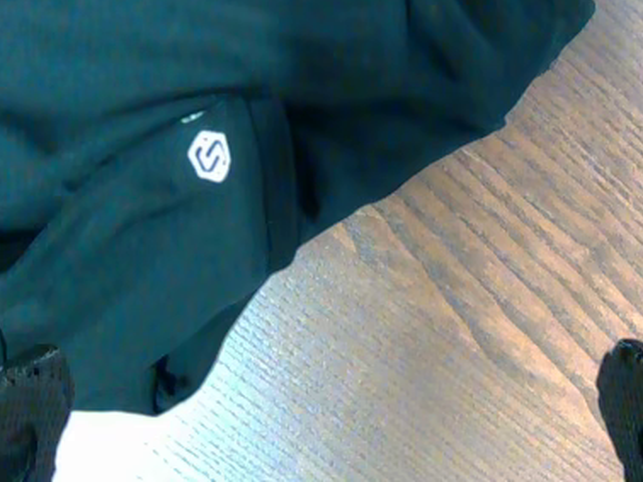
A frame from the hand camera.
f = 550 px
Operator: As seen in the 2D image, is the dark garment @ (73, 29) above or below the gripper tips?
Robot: In the 2D image, the dark garment @ (73, 29) is above the gripper tips.
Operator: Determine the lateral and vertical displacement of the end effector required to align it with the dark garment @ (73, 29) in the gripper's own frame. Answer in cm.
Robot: It's 11.1 cm left and 2.5 cm up in the gripper's frame.
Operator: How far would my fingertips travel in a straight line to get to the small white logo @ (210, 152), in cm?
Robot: Close to 13.1 cm.
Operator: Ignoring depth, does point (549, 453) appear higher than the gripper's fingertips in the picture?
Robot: No.
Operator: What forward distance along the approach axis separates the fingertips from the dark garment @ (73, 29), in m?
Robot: Approximately 0.165 m.
